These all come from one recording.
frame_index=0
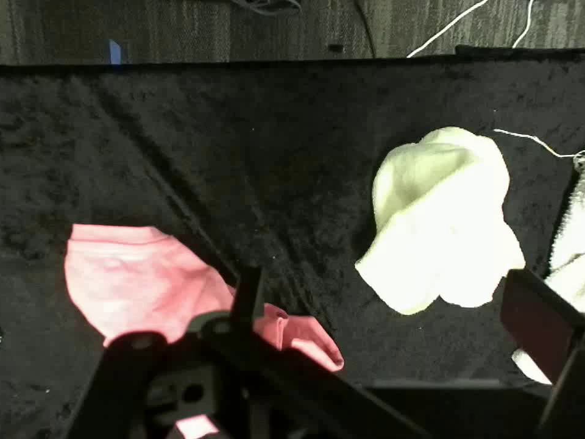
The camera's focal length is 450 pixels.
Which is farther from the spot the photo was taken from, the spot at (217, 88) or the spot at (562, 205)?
the spot at (562, 205)
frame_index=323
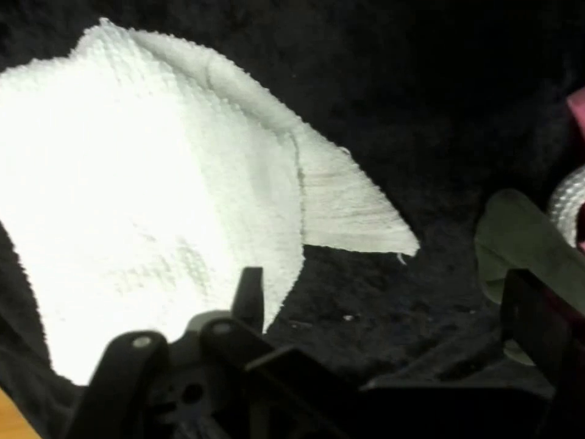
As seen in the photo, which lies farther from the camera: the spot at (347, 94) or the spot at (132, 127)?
the spot at (347, 94)
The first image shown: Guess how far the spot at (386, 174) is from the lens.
~14 inches
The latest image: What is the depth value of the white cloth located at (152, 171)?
~8 inches
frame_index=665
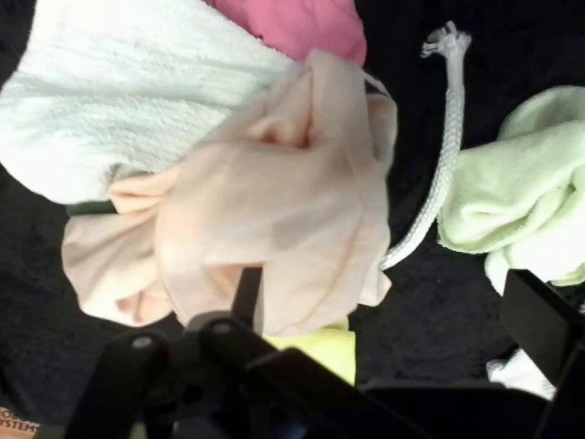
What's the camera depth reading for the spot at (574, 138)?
~11 inches
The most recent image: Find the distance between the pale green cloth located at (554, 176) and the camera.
~11 inches
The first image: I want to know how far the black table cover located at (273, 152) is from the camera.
~14 inches
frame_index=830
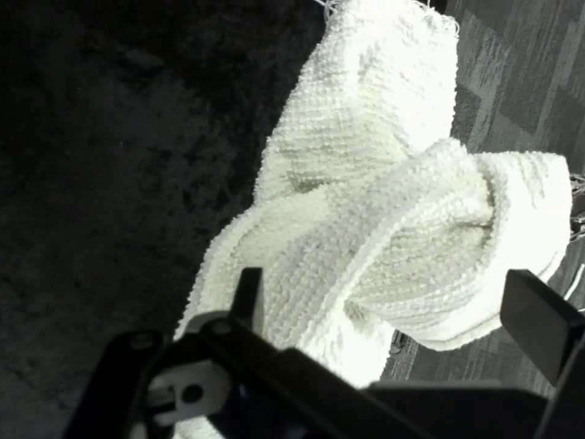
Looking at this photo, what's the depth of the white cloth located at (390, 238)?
~7 inches
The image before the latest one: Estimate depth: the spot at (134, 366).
~4 inches
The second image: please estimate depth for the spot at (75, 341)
~8 inches
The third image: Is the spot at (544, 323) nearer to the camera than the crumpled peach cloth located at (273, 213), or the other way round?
the spot at (544, 323)
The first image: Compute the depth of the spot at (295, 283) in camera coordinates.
~16 inches
